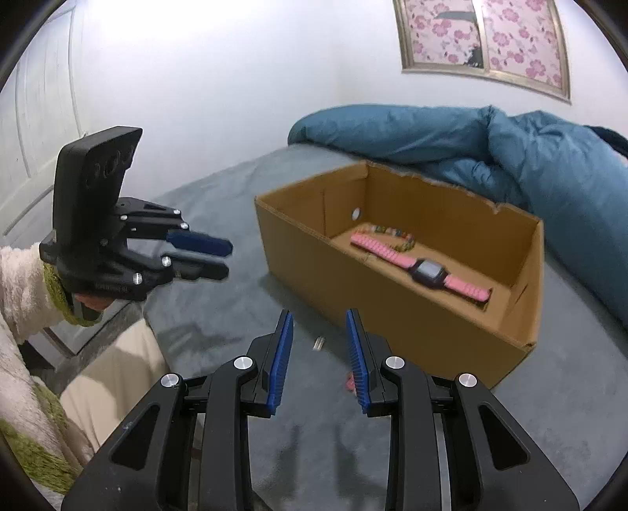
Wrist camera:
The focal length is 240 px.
Work out whether the point at (271, 77) or the point at (258, 218) is the more distant one.
Answer: point at (271, 77)
What's the spatial distance between the point at (156, 318) and the point at (258, 218), in millimeters? No need to be exact. Number only.
Answer: 208
Give the depth of the point at (143, 95) relative to the camera. [millimeters] No need to be exact. Number only.
Answer: 876
Can you tell if the point at (256, 391) is more than 100 millimetres away from the camera?
Answer: nope
Give me the depth of the point at (156, 318). [millimeters] No need to be exact. Number only.
Answer: 279
camera to the point at (317, 387) distance pls
[millimeters] No need to be exact. Number only.
Answer: 200
Estimate the distance between the camera and the point at (494, 334). [millimeters] No need to be exact. Number only.
Answer: 105
Say how far the point at (271, 77) is from the point at (143, 95). [millimeters] No need to be exact. Number only.
Answer: 937
